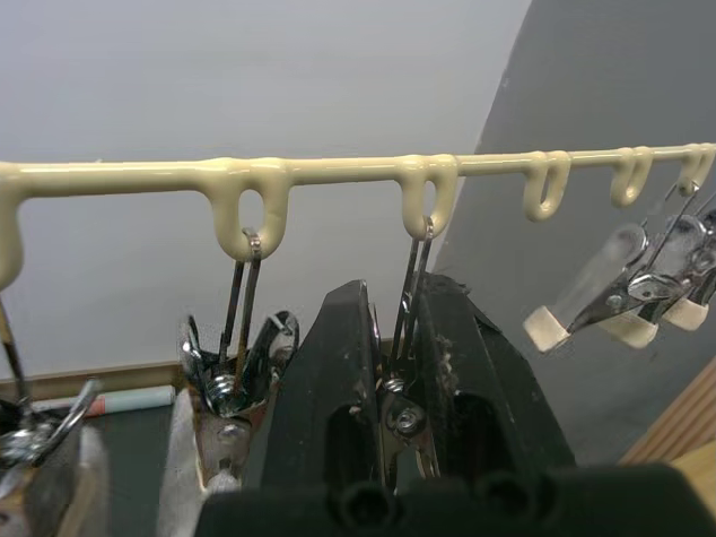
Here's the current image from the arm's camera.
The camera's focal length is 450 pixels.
Question: Is the gap between the camera and point (339, 176) smaller than 2 inches? (yes/no)
Answer: no

Question: Is the gap between the camera and point (553, 95) smaller than 60 inches? (yes/no)
Answer: yes

Question: Is the gap between the camera and point (236, 197) smaller than 8.7 inches? (yes/no)
Answer: yes

Question: Is the gap between the camera and point (334, 323) smaller than 1 inch? (yes/no)
Answer: no

Question: Is the gap between the camera and point (514, 28) smaller than 13 inches? (yes/no)
Answer: no

Question: Is the gap between the camera and point (443, 193) smaller than 2 inches? (yes/no)
Answer: no

